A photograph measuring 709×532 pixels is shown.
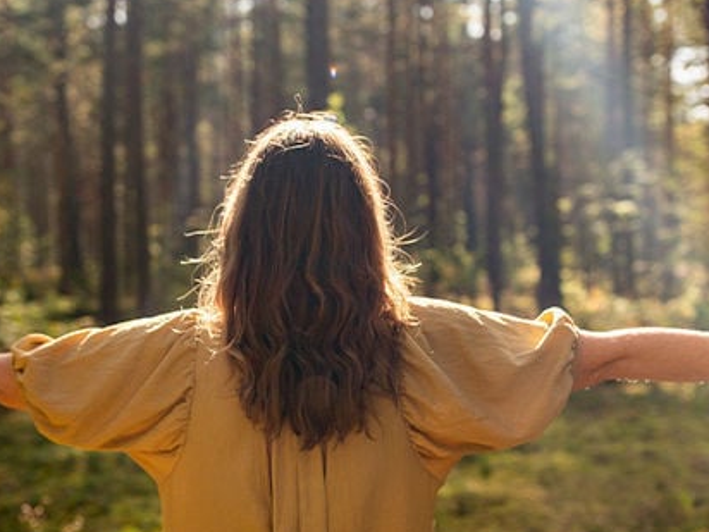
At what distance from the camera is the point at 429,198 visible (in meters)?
27.8

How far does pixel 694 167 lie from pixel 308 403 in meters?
29.9

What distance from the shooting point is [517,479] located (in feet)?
34.0

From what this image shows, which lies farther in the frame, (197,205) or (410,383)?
(197,205)

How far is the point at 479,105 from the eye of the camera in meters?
49.7

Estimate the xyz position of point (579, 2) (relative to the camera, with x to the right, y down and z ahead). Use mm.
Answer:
(7981, -9364, 35201)

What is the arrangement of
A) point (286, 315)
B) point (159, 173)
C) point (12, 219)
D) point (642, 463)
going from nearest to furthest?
point (286, 315), point (642, 463), point (12, 219), point (159, 173)

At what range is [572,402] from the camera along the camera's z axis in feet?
47.0

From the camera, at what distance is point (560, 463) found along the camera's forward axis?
35.5 feet

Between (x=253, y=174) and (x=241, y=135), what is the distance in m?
36.9

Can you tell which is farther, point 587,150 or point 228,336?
point 587,150

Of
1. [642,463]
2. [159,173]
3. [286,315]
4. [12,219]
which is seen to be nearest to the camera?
[286,315]

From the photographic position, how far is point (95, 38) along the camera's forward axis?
31181mm

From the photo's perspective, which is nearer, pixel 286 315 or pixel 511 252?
pixel 286 315

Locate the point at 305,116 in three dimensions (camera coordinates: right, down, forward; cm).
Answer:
(-14, -43, 283)

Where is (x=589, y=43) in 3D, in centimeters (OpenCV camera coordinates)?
(952, -900, 4009)

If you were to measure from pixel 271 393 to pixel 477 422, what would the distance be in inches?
21.9

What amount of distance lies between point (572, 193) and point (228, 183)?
4776 centimetres

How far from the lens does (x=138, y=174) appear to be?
834 inches

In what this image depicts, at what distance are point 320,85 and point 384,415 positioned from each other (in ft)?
31.4

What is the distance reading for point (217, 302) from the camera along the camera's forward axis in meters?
2.60

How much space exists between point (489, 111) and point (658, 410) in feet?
44.8

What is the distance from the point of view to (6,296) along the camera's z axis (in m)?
9.66
